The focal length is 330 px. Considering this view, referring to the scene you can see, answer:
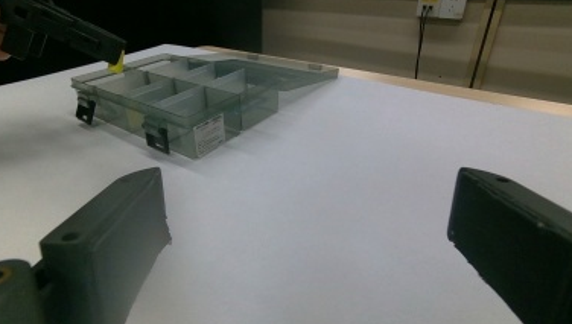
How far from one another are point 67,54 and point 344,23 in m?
1.159

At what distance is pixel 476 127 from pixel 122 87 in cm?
36.9

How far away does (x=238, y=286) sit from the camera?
17.4 cm

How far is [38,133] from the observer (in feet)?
1.095

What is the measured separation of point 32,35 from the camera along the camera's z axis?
268 mm

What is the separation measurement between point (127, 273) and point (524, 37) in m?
1.535

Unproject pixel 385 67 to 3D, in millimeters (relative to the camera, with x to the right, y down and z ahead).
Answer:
(455, -432, 1523)

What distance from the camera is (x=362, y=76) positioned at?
0.528 m

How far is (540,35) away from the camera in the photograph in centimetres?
119.1

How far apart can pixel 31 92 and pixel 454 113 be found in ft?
1.762

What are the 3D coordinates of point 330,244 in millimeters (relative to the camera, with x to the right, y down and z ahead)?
(27, 49, 198)

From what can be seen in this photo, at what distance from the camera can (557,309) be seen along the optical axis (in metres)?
0.066

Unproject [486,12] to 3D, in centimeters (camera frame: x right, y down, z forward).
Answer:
(74.1, -55.3, 123.5)

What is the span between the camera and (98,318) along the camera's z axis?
0.061 metres

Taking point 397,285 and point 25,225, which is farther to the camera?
point 25,225

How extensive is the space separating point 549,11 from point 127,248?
152.9 centimetres

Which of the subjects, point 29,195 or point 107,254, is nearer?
point 107,254

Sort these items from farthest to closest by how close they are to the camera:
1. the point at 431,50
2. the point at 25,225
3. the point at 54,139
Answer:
the point at 431,50
the point at 54,139
the point at 25,225

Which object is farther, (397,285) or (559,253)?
(397,285)

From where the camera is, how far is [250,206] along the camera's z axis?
22.9 centimetres

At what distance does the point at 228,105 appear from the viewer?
0.954ft

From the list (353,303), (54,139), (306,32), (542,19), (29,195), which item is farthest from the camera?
(306,32)

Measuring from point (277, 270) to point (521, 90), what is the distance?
1478 mm
